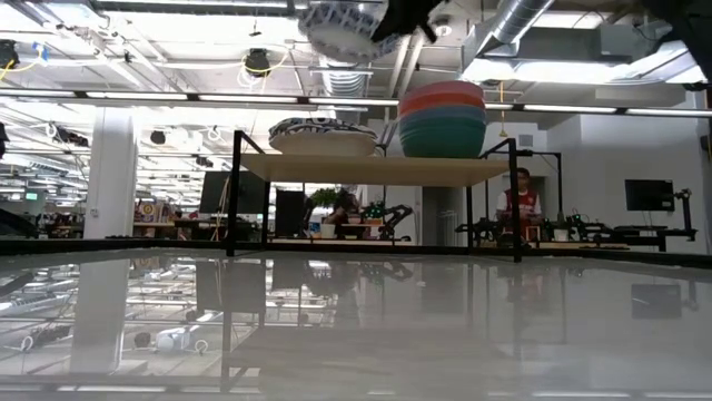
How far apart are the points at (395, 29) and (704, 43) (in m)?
0.432
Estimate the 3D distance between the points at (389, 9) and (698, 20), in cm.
42.5
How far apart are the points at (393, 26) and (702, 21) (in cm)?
41.5
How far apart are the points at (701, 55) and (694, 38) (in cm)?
2.1
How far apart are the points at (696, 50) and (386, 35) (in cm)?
44.2
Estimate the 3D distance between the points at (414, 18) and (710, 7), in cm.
40.3
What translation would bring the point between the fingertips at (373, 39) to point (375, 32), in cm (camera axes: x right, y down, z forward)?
0.4, -0.7, -1.1
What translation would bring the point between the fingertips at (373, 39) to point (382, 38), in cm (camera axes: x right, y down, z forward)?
1.6, 0.1, -0.7
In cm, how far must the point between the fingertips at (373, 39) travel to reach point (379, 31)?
2.3
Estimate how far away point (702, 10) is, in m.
0.414
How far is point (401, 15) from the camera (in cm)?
61.7
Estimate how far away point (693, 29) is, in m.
0.418
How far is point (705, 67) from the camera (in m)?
0.428
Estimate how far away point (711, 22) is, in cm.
40.9
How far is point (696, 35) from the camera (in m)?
0.416
